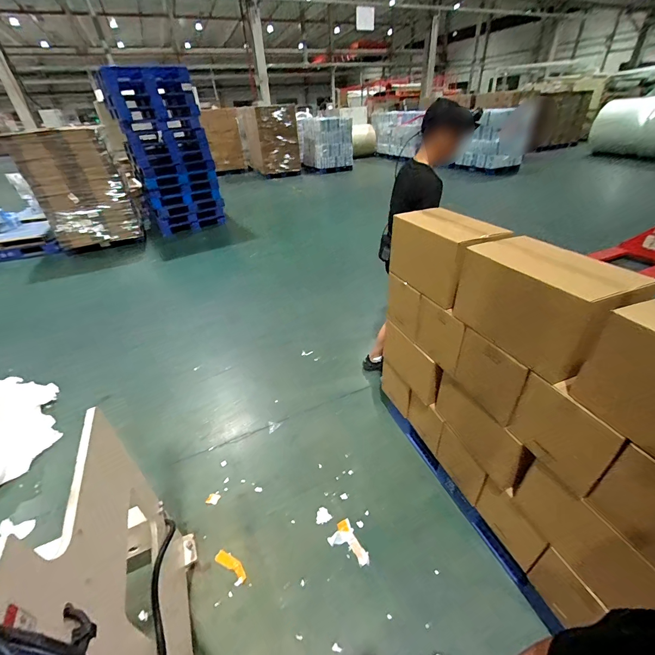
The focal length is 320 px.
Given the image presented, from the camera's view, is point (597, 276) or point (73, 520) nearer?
point (73, 520)

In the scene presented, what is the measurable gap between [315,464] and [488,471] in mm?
874

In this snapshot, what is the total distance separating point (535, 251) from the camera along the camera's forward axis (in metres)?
1.054

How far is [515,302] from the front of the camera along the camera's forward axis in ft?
3.470

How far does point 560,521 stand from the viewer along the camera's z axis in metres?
1.012

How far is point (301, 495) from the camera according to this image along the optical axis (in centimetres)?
163.1

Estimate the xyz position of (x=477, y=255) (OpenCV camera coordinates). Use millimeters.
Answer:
(499, -238, 1079)

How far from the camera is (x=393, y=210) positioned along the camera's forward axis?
204.2 centimetres

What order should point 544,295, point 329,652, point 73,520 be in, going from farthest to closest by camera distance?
point 329,652 > point 544,295 > point 73,520

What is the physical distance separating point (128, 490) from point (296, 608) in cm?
79.7

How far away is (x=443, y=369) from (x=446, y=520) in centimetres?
75.7

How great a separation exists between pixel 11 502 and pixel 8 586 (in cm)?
172.8

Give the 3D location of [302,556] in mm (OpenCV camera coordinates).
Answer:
(-110, 992, 1406)

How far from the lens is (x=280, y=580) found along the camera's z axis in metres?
1.338

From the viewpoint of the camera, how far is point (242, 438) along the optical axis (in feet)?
6.355

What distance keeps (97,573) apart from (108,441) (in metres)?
0.425

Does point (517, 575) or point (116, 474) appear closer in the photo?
point (116, 474)

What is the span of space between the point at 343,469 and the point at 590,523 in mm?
1089

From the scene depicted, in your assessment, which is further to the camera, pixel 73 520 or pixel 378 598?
pixel 378 598

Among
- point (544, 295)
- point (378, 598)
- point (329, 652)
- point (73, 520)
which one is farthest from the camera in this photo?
point (378, 598)

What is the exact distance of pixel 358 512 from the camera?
1.565m

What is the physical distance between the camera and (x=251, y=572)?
4.523 ft

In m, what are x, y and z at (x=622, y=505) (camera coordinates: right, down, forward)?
(0.747, 0.450, 0.821)
